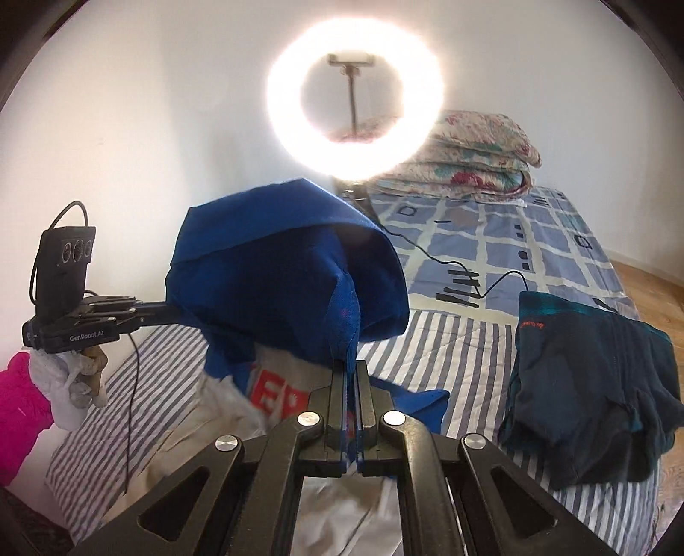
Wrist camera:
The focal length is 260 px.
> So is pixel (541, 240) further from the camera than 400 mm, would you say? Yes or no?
yes
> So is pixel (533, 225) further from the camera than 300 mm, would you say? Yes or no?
yes
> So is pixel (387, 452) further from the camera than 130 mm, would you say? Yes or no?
no
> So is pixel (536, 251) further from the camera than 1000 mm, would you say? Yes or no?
no
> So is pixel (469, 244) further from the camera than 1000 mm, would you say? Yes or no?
no
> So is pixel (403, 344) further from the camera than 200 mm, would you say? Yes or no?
yes
